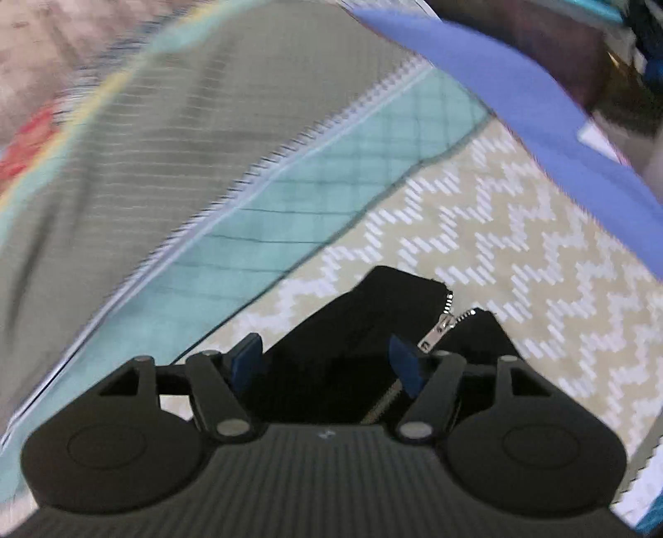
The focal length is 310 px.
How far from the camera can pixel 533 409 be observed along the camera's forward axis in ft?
0.179

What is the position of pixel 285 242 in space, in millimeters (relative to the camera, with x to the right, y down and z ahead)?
(-31, -19, 240)

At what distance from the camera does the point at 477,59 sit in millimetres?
232

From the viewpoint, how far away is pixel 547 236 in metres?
0.179

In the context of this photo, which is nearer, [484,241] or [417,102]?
[484,241]

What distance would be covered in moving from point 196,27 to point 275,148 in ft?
0.825

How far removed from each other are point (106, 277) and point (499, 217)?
33.3 cm

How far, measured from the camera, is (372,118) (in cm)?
24.8

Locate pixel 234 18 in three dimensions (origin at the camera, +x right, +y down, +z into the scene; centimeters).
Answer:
(-11.1, -30.6, 27.6)

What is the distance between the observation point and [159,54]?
0.281 m

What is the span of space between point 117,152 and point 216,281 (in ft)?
0.580

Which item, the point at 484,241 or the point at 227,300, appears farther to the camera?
the point at 227,300

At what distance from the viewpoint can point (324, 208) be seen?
0.788 ft

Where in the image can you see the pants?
[352,331]

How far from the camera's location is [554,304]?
158 millimetres

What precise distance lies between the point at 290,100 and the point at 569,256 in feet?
0.862

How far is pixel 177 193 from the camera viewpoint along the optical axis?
0.805 feet

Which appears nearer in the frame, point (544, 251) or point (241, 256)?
point (544, 251)
